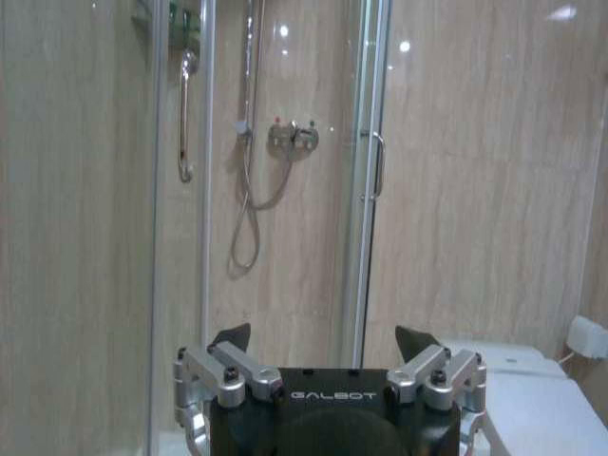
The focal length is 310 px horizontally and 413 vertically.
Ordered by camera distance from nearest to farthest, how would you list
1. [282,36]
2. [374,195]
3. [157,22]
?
[157,22]
[374,195]
[282,36]

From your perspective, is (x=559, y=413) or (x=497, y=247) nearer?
(x=559, y=413)

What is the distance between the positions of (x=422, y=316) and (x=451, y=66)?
84.3 centimetres

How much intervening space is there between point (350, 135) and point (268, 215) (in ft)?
1.425

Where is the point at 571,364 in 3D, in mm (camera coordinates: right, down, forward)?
(1229, 481, 1449)

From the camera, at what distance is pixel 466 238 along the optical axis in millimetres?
1404

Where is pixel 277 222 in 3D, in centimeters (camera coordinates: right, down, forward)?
(-13.8, -1.9, 134.6)

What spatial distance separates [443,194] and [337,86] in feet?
1.932

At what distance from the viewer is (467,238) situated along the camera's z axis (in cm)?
140.4

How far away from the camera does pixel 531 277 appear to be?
4.698 ft

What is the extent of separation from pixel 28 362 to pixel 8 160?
11.20 inches

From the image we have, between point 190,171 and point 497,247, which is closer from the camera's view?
point 190,171

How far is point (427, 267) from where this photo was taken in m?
1.402

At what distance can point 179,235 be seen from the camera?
4.242 ft

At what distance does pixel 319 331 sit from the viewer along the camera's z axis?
4.530 feet

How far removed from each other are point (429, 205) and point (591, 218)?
0.757 metres

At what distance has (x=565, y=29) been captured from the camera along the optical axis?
1.364 meters

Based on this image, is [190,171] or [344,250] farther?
[344,250]

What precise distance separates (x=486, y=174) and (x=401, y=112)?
445mm

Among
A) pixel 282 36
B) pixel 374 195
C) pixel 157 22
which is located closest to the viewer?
pixel 157 22

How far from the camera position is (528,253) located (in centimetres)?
142.4

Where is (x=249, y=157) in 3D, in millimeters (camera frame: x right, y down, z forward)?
(-257, -228, 1319)

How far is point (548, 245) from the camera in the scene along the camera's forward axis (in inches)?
56.11
